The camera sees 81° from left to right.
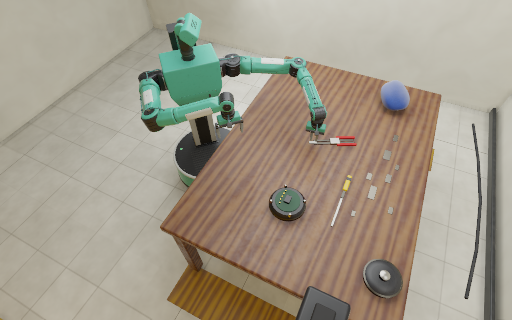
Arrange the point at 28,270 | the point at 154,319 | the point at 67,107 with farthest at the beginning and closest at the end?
the point at 67,107
the point at 28,270
the point at 154,319

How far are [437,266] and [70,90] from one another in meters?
3.923

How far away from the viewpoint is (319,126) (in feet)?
5.645

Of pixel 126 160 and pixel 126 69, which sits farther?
pixel 126 69

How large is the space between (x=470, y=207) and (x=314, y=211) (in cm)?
159.9

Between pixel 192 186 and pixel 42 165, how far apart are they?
190.3 centimetres

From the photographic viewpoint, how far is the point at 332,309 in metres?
1.147

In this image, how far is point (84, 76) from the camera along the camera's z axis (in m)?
3.515

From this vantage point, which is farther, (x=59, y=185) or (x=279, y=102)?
(x=59, y=185)

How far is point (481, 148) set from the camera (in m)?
2.746

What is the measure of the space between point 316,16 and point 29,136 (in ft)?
10.231

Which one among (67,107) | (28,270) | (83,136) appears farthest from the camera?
(67,107)

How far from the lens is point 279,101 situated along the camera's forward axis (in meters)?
2.130

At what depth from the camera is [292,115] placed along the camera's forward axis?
203.9 cm

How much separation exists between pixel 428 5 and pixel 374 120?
4.619 feet

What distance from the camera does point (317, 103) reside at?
5.517 ft

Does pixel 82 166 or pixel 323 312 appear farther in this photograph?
pixel 82 166

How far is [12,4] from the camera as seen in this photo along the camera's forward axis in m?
2.644

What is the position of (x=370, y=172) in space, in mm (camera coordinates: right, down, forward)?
(658, 72, 1732)

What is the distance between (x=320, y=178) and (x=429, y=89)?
7.106ft

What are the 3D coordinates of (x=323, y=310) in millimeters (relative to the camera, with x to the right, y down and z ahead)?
(250, 558, 1118)

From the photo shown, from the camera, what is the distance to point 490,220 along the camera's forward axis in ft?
7.338

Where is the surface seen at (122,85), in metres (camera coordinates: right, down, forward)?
(-1.526, -0.852, 3.446)
